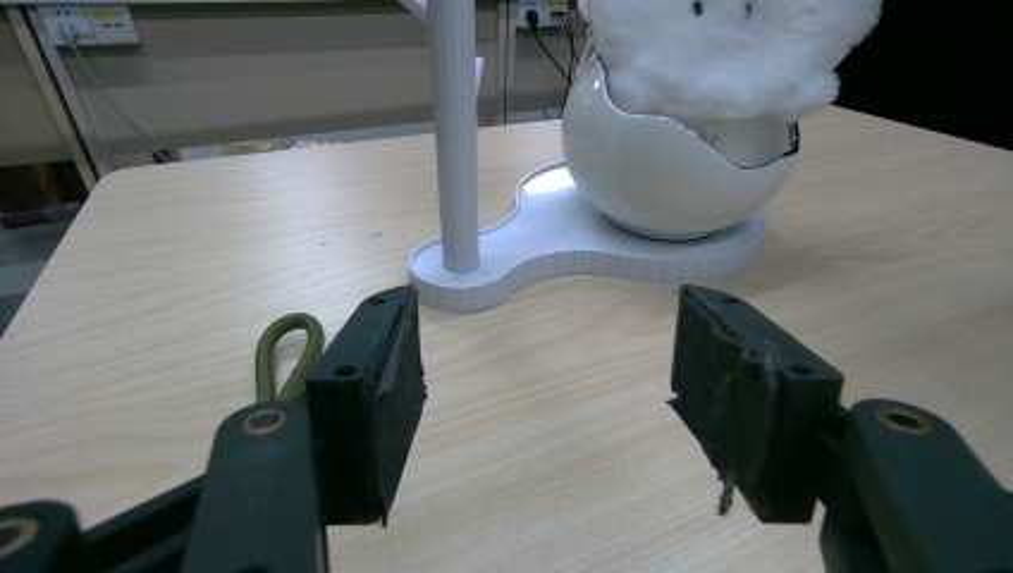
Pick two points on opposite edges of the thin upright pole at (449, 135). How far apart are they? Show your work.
Physical size ≈ 1.9 cm
Edges: (434, 136), (475, 134)
Apparent size = √((475 - 434)² + (136 - 134)²) = 41 px
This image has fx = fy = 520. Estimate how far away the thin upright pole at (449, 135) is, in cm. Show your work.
Distance = focal length · physical size / apparent size = 520 · 1.9 / 41 = 24.1 cm
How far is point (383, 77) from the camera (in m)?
1.515
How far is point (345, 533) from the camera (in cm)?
16.8
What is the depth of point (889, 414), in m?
0.065
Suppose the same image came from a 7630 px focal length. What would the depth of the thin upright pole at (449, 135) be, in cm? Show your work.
Distance = focal length · physical size / apparent size = 7630 · 1.9 / 41 = 353.6 cm
